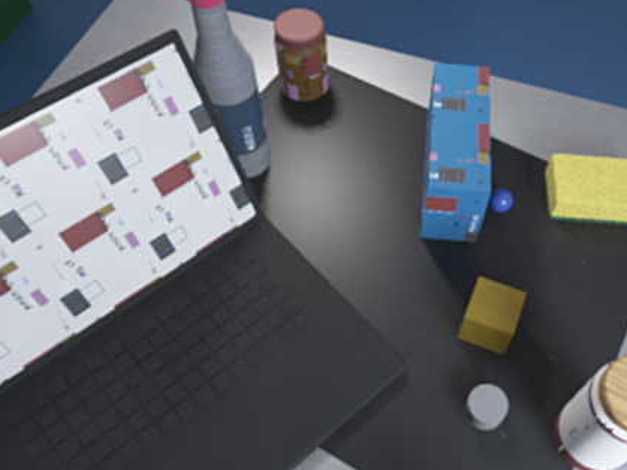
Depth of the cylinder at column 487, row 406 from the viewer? Approximately 54.4 centimeters.
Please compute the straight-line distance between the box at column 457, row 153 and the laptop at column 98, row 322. Somewhere around 38.5 centimeters.
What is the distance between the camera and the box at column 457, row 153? Around 61.4 centimeters.
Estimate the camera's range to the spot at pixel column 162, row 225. Maybe 62.2 centimeters.
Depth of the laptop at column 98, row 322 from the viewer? 62.2 centimeters from the camera.
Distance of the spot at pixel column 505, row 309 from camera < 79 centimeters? yes
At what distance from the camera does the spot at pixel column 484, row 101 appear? Depth: 65.0 centimeters.
